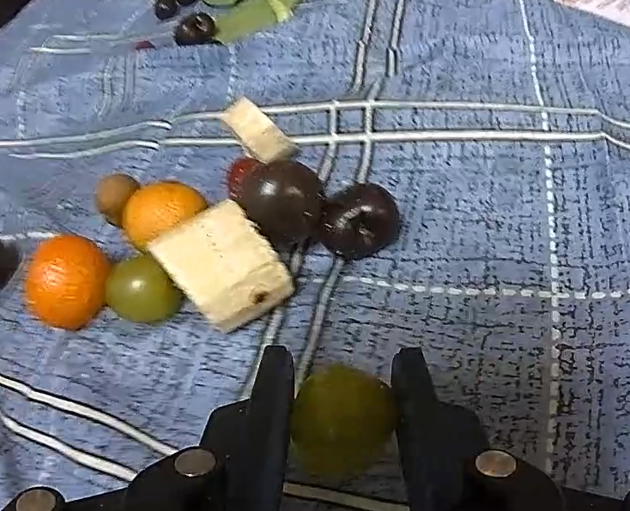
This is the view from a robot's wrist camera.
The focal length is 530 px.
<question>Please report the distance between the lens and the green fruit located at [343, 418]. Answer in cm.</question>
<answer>11.0 centimetres</answer>
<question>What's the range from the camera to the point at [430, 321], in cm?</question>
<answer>15.1 centimetres</answer>
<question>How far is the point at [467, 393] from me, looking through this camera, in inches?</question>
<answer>5.3 inches</answer>
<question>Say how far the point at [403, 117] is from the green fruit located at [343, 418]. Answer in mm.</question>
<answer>143 millimetres</answer>
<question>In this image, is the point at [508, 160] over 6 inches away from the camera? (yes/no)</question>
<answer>yes</answer>
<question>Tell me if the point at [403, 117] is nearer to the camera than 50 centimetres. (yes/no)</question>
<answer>yes</answer>
